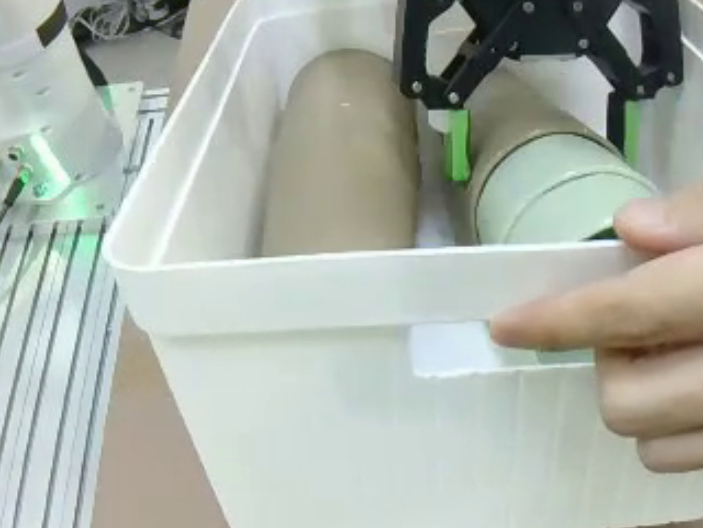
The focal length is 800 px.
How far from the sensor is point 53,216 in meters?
0.85

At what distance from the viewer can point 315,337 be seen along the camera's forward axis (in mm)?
248

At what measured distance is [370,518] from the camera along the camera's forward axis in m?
0.31

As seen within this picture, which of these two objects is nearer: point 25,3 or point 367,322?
point 367,322

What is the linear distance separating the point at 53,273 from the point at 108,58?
165.0cm

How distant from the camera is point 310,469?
289 millimetres

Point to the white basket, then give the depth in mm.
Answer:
[372,421], 271 mm

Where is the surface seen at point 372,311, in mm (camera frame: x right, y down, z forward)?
(6, 14, 236)

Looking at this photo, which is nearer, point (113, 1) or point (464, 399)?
point (464, 399)

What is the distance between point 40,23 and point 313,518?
24.85 inches

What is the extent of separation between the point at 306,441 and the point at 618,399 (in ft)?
0.41

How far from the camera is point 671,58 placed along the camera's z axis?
398 mm

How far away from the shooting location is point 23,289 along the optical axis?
79.4 cm

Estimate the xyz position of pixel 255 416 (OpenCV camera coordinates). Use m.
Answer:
(-0.033, 0.053, 0.272)

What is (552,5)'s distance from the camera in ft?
1.20

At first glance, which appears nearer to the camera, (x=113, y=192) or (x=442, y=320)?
(x=442, y=320)

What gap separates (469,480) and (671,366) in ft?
0.41

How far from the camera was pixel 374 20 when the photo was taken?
0.48m
